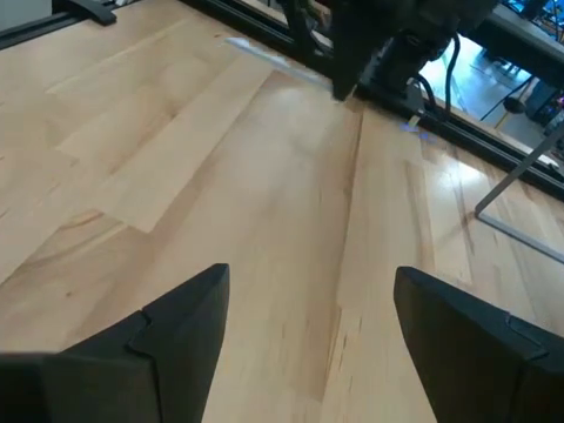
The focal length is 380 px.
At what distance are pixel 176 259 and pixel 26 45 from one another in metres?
0.260

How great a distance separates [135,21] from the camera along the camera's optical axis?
45.9cm

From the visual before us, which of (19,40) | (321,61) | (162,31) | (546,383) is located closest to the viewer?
(546,383)

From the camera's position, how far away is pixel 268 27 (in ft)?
1.877

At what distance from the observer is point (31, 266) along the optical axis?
0.209 metres

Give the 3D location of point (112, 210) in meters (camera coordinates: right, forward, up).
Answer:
(-0.114, 0.255, 0.000)

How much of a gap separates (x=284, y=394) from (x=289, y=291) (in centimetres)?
7.0

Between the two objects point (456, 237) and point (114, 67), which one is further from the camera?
point (456, 237)

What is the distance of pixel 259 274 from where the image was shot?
267 millimetres

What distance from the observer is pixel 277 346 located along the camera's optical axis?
235 mm

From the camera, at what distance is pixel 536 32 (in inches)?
35.50

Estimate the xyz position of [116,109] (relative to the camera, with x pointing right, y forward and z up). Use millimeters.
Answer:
(-143, 330, 88)

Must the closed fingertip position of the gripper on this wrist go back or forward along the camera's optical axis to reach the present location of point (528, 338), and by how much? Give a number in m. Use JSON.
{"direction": "back", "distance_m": 0.045}

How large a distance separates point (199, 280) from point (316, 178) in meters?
0.295

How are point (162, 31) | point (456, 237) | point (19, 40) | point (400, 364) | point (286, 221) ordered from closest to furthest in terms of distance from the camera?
point (400, 364)
point (286, 221)
point (19, 40)
point (456, 237)
point (162, 31)

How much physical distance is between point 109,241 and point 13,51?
22.1 cm

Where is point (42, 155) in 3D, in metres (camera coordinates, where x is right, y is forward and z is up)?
(-0.166, 0.264, 0.039)

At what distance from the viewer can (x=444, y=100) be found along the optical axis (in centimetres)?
64.1

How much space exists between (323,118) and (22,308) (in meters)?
0.377

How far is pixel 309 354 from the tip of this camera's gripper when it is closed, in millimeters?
148

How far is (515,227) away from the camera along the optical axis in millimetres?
481

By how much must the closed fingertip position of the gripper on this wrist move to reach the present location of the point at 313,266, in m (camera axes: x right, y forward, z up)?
(0.013, 0.186, -0.023)

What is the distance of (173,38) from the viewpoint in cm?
46.6

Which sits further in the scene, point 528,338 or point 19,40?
point 19,40

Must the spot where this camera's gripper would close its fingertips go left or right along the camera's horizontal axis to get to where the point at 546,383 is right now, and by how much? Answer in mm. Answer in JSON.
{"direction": "right", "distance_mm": 27}

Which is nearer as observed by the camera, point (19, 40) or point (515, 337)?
point (515, 337)

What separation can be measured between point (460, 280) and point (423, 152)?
225 millimetres
